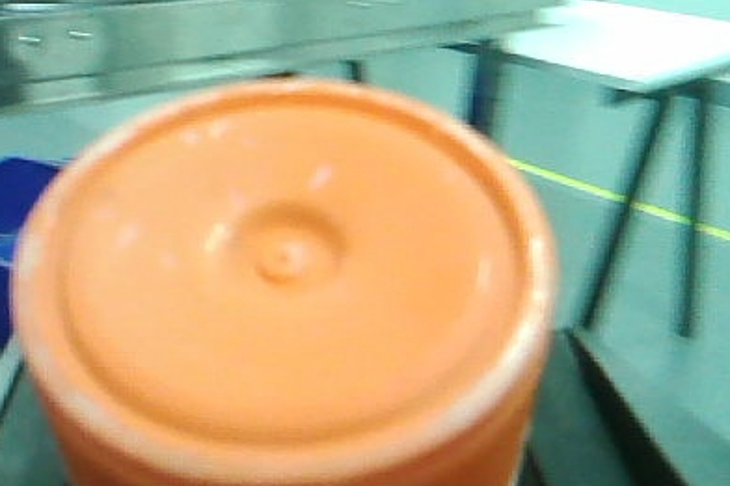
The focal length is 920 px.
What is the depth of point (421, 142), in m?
0.088
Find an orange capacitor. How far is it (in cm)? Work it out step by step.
Pixel: (287, 323)
Endpoints: (23, 349), (548, 349)
Apparent span = 548 - 23 = 525 px
True span ≈ 4.4 cm
Distance from the camera = focal length × true span / apparent span = 920 × 4.4 / 525 = 7.7 cm
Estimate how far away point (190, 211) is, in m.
0.084
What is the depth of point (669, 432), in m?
0.085
